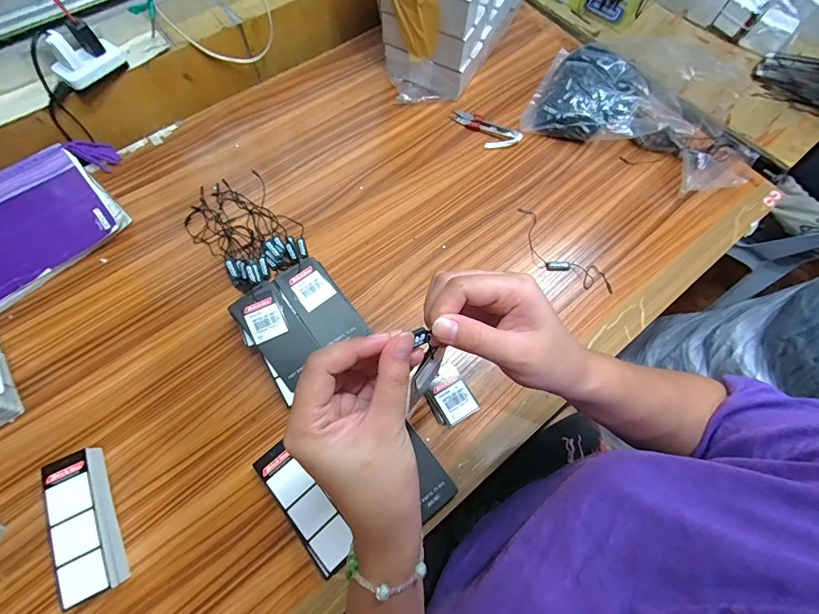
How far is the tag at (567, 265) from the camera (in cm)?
47.6
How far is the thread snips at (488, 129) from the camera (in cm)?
54.6
